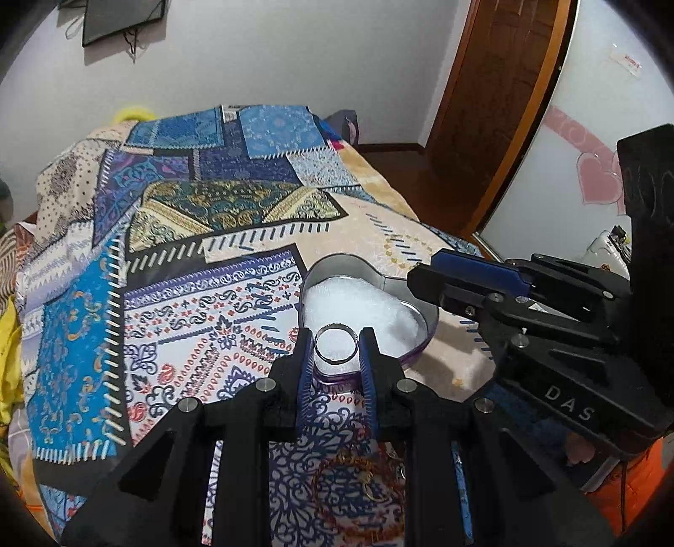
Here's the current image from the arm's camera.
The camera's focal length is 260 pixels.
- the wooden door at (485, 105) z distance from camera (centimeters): 130.4
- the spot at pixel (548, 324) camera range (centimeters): 6.9
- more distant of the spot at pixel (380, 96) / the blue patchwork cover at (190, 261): spot at pixel (380, 96)
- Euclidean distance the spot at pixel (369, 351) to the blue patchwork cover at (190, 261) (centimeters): 18.0
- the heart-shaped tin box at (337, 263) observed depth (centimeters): 20.3
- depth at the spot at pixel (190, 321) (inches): 7.0
